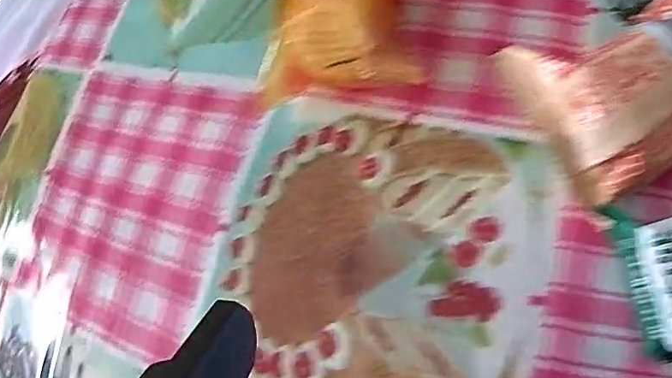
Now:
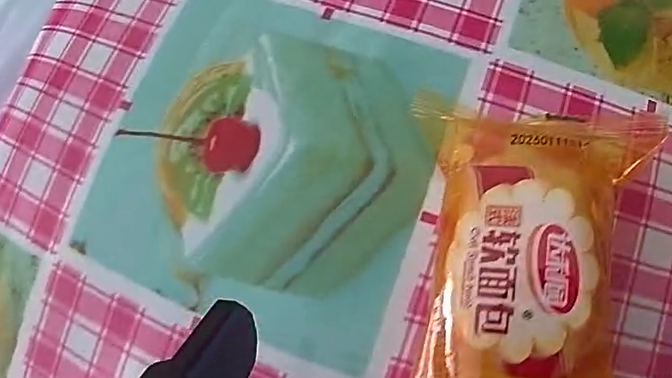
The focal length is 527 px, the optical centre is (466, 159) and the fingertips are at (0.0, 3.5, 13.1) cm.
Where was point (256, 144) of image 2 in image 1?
out of view
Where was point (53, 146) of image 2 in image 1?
[96, 13]
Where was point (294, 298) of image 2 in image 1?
[232, 45]
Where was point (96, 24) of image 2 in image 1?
out of view
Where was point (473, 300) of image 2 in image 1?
out of view
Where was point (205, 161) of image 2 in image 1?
out of view
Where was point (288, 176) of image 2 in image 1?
out of view
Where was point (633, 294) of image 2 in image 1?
[448, 1]
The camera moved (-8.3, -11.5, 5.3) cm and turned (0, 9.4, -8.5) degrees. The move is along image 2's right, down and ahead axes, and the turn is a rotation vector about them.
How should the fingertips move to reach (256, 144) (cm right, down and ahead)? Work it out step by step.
In image 1: out of view, so can't triangulate
Depth by eye ≈ 16.5 cm
Right of the camera ≈ -7.0 cm
Down from the camera ≈ -0.5 cm
Offset = (right, down, depth) − fingertips = (-7.0, -0.5, 16.5) − (0.0, 3.5, 13.1) = (-7.0, -4.0, 3.4) cm
Between the fingers? no
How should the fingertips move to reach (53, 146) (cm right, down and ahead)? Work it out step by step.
In image 1: (96, 13)
Lens distortion: too large to triangulate
Depth by eye ≈ 15.3 cm
Right of the camera ≈ -15.5 cm
Down from the camera ≈ -0.5 cm
Offset = (right, down, depth) − fingertips = (-15.5, -0.5, 15.3) − (0.0, 3.5, 13.1) = (-15.5, -4.0, 2.2) cm
Between the fingers? no
